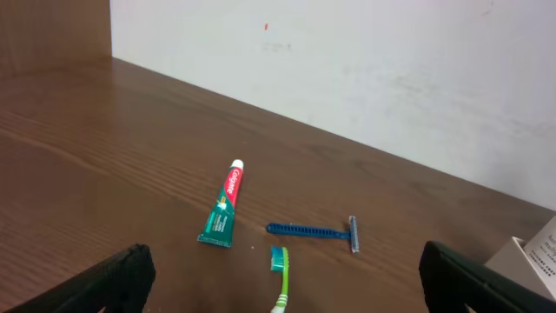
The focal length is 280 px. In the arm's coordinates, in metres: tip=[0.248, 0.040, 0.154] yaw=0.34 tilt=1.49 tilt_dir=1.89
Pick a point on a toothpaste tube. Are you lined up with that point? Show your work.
Toothpaste tube: at (215, 235)
Spot straight below the gripper: below the picture
Error right in the picture ≈ -0.026 m
Error up in the picture ≈ 0.146 m
Picture right, in the arm's axes = (cos(yaw), sin(yaw)) = (cos(0.34), sin(0.34)) = (0.943, 0.333)
Picture up, in the arm's axes = (-sin(yaw), cos(yaw)) = (-0.333, 0.943)
Move = error right * picture right + error up * picture up = -0.026 * (0.943, 0.333) + 0.146 * (-0.333, 0.943) = (-0.073, 0.129) m
Goal = tip + move = (0.248, 0.040) + (-0.073, 0.129) = (0.175, 0.169) m
Distance to move = sqrt((-0.073)^2 + 0.129^2) = 0.148 m
Lined up (within 0.02 m)? 0.148 >= 0.02, so no
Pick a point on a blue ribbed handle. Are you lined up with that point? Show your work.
Blue ribbed handle: at (276, 229)
Spot straight below the gripper: below the picture
Error right in the picture ≈ 0.041 m
Error up in the picture ≈ 0.176 m
Picture right, in the arm's axes = (cos(yaw), sin(yaw)) = (cos(0.34), sin(0.34)) = (0.943, 0.333)
Picture up, in the arm's axes = (-sin(yaw), cos(yaw)) = (-0.333, 0.943)
Move = error right * picture right + error up * picture up = 0.041 * (0.943, 0.333) + 0.176 * (-0.333, 0.943) = (-0.020, 0.180) m
Goal = tip + move = (0.248, 0.040) + (-0.020, 0.180) = (0.228, 0.220) m
Distance to move = sqrt((-0.020)^2 + 0.180^2) = 0.181 m
Lined up (within 0.02 m)? 0.181 >= 0.02, so no
